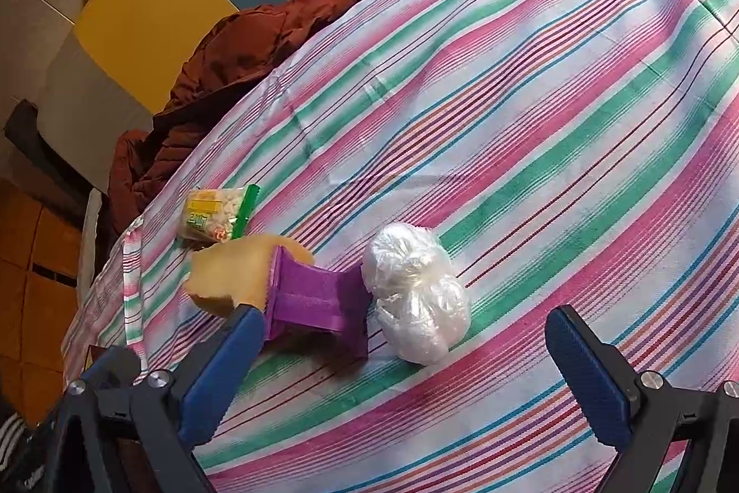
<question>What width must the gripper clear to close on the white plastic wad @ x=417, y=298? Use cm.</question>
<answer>About 4 cm</answer>
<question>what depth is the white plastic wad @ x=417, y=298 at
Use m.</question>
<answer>About 0.15 m</answer>
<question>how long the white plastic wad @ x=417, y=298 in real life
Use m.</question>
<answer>About 0.07 m</answer>
